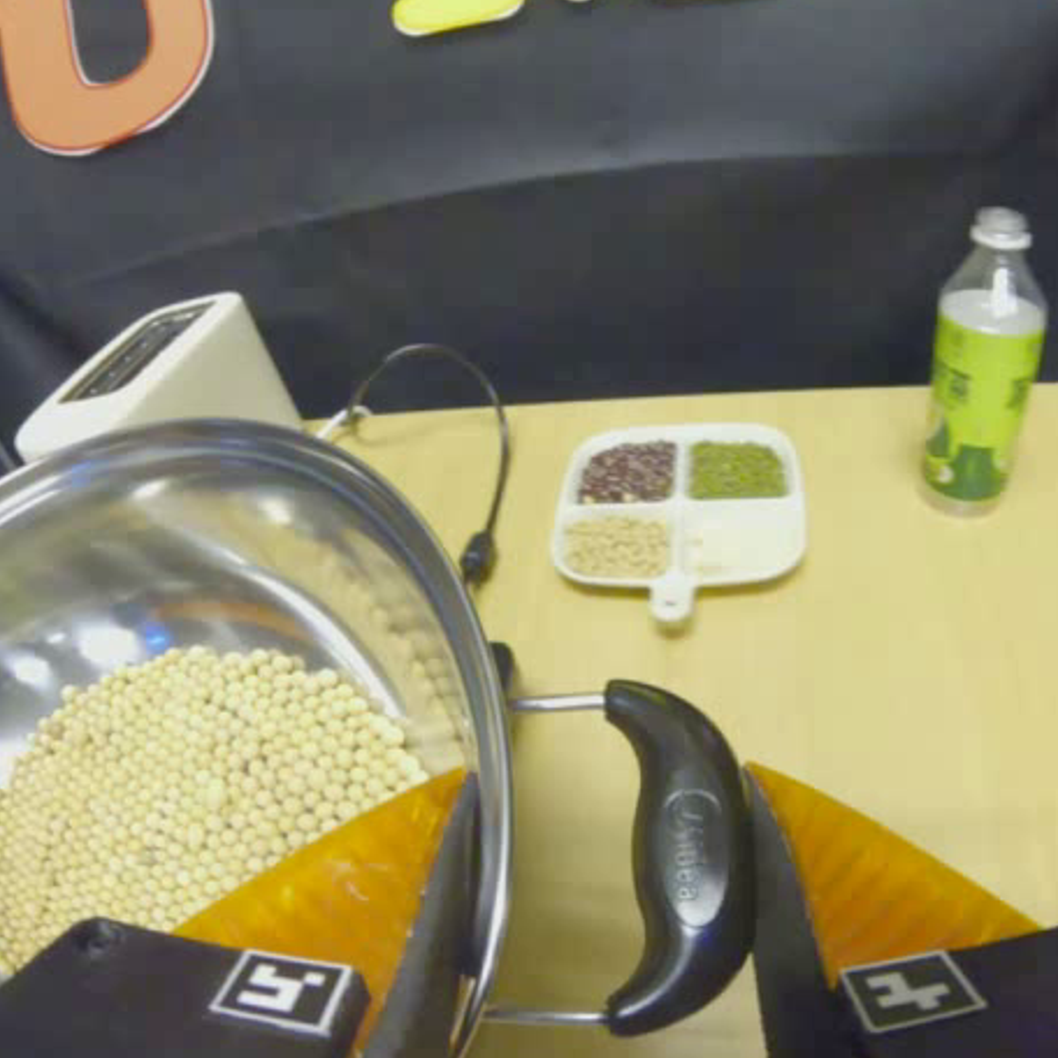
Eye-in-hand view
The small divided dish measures sixteen centimetres across.
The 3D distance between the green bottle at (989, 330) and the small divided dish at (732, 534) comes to twenty-one centimetres.
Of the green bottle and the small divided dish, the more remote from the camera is the small divided dish.
